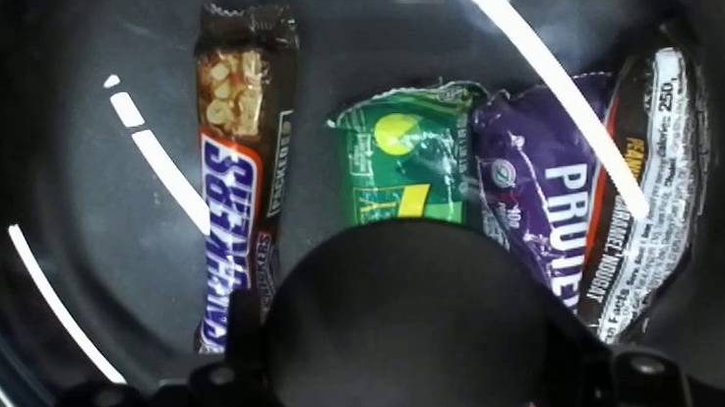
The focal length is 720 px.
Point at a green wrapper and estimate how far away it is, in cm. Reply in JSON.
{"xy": [404, 158], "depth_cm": 22.9}
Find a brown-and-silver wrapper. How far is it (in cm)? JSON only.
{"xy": [655, 168], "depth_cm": 22.1}
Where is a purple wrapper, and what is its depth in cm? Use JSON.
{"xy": [536, 168], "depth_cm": 22.4}
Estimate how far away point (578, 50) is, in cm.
23.9
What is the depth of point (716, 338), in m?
0.231
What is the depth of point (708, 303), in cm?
23.5
